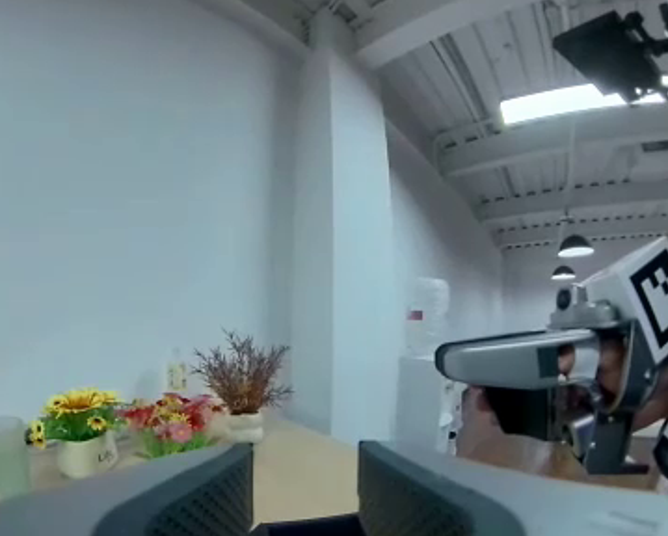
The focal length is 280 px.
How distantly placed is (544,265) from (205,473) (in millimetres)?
6089

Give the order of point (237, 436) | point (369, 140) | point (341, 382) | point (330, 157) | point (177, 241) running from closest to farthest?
point (237, 436) < point (177, 241) < point (341, 382) < point (330, 157) < point (369, 140)

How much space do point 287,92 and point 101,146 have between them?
3.733 feet

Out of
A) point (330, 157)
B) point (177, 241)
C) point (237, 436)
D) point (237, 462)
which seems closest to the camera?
point (237, 462)

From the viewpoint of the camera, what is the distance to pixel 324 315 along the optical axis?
4.023 feet

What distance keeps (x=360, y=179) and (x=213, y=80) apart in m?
0.89

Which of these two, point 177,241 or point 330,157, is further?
point 330,157

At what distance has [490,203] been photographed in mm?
4809

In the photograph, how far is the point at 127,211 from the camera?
31.67 inches

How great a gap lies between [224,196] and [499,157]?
351.1 cm

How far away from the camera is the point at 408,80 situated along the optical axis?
273.8 cm

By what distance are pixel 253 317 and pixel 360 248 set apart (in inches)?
24.79

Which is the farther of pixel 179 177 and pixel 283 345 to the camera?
pixel 283 345

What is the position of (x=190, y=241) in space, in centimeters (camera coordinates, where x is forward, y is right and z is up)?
(98.4, -53.4, 11.4)

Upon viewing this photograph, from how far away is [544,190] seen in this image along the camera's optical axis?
437.8 centimetres

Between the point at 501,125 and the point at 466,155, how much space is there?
58.6 cm

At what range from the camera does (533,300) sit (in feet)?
15.27

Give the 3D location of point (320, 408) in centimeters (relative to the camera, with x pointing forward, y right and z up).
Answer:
(113.6, -5.1, -61.9)

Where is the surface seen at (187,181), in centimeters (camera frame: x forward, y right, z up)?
(100.2, -55.9, 35.1)

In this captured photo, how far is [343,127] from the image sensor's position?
152.9 centimetres

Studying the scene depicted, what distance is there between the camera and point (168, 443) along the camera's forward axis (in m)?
0.33

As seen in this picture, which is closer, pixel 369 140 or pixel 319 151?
pixel 319 151

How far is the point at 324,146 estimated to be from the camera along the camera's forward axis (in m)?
1.44
